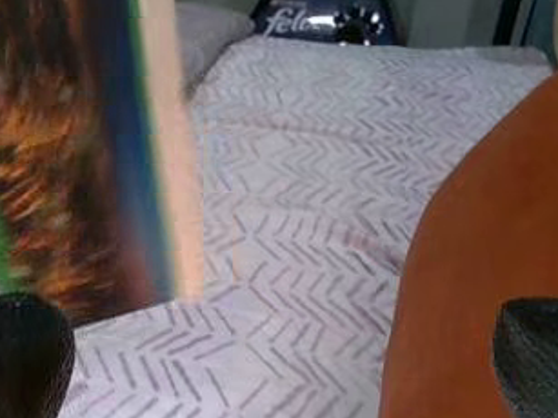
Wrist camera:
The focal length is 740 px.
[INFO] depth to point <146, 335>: 515 millimeters
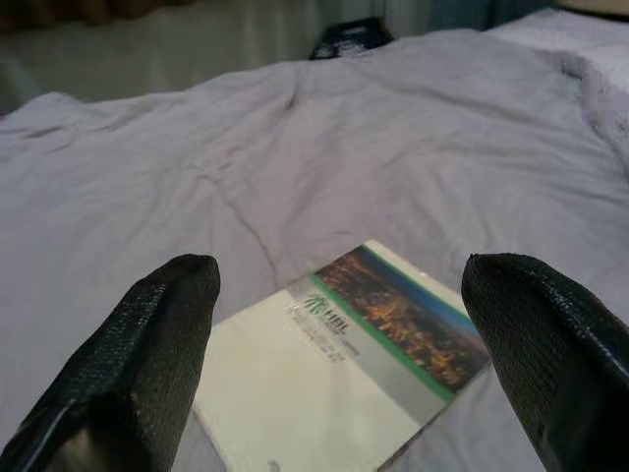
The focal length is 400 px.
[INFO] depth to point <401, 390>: 363 millimeters
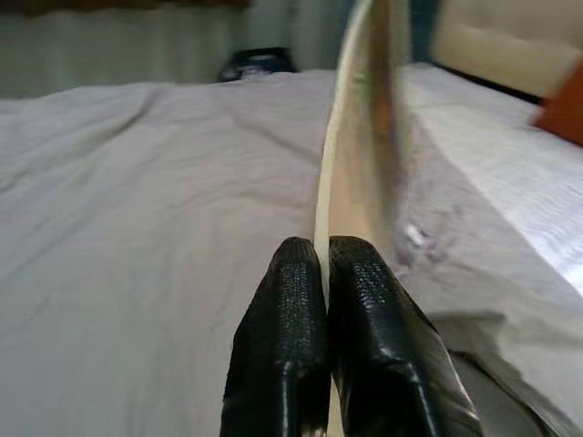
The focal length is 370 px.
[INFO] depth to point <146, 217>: 561 millimeters
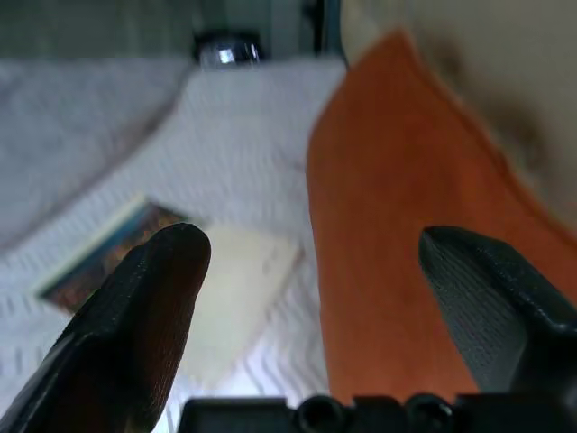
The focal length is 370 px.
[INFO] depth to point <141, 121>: 725 millimeters
